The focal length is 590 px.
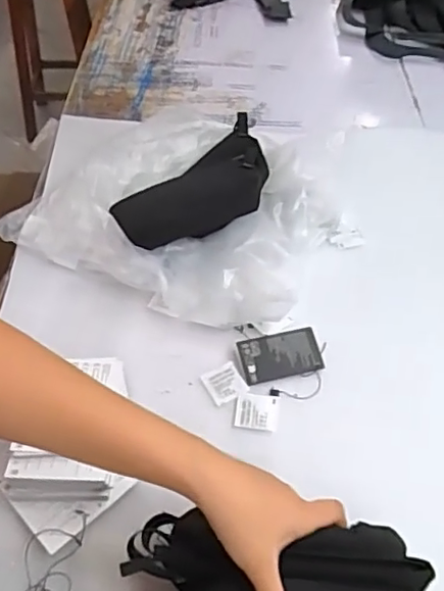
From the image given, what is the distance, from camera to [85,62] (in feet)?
3.42

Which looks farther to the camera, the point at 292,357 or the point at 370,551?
the point at 292,357

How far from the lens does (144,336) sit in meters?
0.68

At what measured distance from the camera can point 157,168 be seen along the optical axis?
0.77 m

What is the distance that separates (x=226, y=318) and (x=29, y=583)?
1.017 feet

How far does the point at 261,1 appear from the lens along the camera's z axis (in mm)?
1242

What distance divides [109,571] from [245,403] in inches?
7.87

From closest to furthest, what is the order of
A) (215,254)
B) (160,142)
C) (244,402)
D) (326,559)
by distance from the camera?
(326,559)
(244,402)
(215,254)
(160,142)

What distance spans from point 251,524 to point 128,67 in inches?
33.92

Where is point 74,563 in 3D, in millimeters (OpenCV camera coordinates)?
(-128, 229, 528)

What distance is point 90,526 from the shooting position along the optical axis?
54.3 cm

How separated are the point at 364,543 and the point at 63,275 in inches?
17.77

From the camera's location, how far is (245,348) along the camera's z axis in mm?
654

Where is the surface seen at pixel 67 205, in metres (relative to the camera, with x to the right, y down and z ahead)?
(-0.198, -0.117, 0.750)

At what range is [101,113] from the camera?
95.6 cm

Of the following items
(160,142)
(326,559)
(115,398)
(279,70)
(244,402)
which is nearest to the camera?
(115,398)

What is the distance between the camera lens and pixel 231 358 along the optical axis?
2.174 ft

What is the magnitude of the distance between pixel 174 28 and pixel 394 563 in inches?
41.00

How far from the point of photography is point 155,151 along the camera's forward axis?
30.29 inches

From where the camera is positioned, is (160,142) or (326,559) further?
(160,142)

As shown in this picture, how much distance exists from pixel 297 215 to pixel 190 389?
0.874 feet

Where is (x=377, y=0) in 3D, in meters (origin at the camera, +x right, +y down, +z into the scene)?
(0.332, -0.633, 1.232)

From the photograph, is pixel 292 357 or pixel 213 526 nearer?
pixel 213 526
